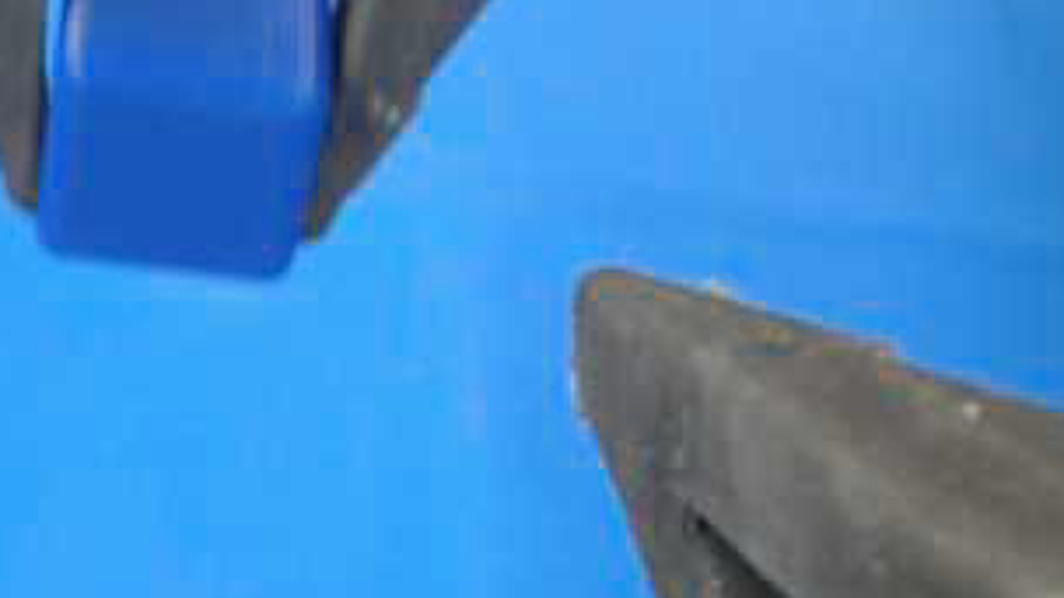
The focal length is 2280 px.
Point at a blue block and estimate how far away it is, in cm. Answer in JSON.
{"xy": [180, 96], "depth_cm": 25.5}
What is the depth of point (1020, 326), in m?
0.576
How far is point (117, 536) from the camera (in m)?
0.476
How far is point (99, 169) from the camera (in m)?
0.263
